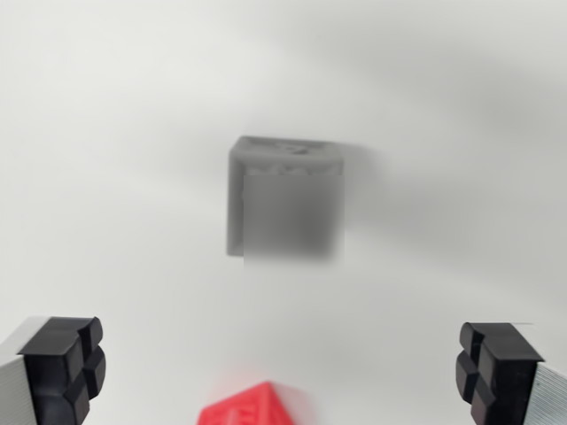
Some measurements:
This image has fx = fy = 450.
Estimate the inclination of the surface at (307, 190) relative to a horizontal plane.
3°
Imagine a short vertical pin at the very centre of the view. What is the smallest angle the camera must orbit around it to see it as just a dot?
16°
